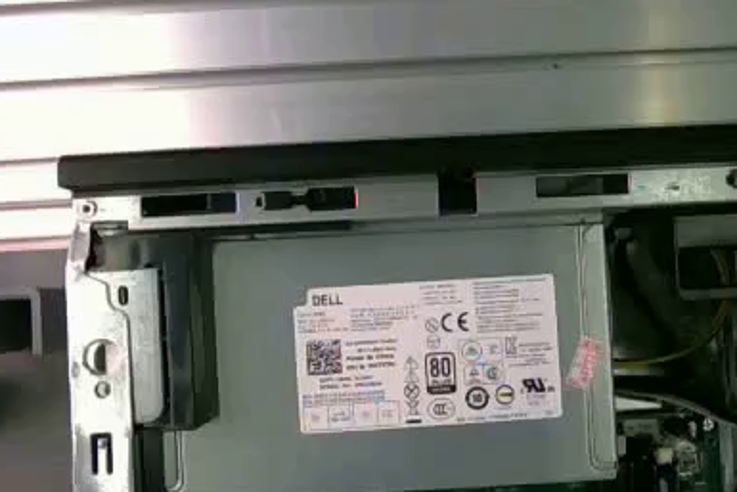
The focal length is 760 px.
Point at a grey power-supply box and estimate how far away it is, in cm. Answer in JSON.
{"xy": [397, 358], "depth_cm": 22.2}
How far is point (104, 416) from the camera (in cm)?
20.7
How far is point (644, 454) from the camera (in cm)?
35.4
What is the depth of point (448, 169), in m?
0.21
